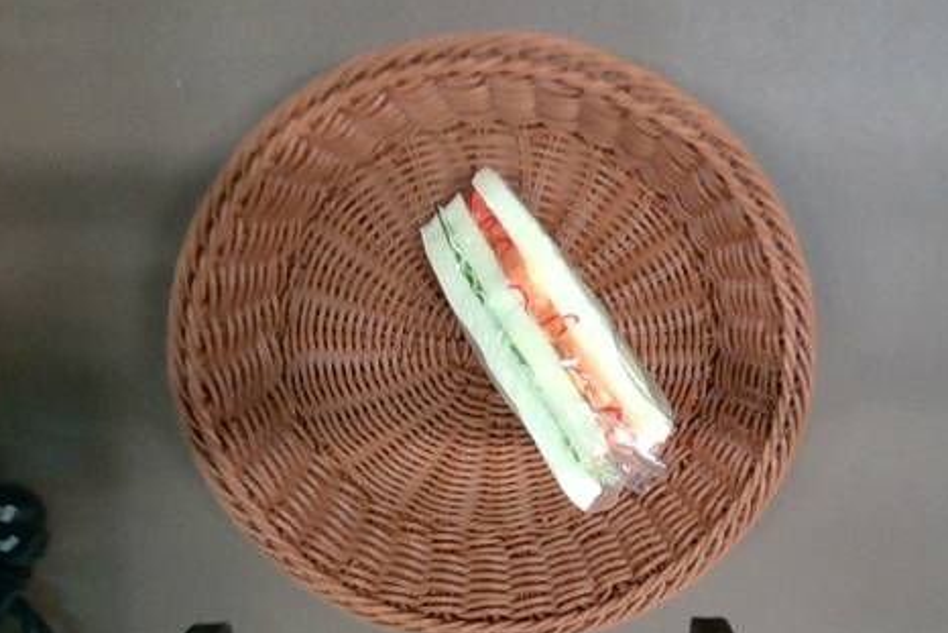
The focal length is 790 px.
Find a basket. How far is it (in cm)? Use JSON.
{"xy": [352, 436], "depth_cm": 41.0}
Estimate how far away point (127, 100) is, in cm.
37.0
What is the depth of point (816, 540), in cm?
46.0
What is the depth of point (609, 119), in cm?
34.9
